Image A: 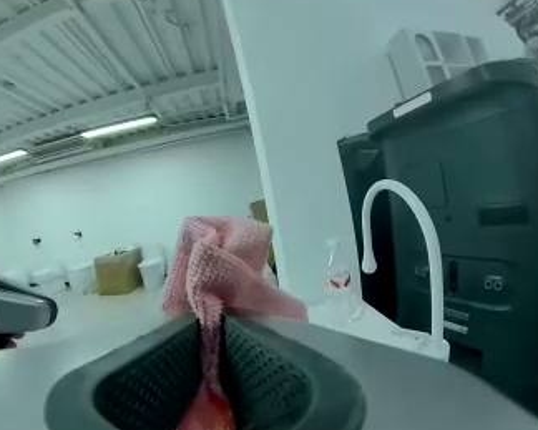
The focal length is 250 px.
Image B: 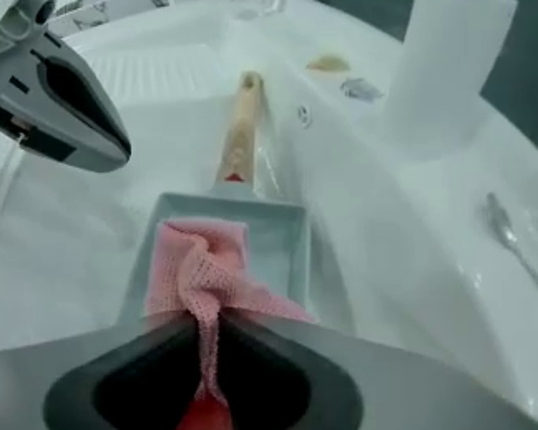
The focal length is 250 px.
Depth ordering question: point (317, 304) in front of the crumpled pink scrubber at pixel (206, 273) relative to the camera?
No.

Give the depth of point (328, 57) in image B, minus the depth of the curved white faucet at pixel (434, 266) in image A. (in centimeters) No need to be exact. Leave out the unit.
-6

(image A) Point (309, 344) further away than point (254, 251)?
No.

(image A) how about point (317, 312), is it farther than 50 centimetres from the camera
Yes.

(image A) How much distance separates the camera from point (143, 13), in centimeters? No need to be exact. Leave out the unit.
161

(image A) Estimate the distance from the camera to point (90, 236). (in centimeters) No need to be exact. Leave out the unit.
382

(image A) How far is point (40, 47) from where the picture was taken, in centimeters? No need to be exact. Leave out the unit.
144

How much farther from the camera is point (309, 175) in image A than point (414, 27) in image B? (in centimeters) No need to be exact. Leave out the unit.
67

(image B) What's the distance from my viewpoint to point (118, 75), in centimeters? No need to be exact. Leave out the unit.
30

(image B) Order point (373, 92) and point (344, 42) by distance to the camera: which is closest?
point (373, 92)

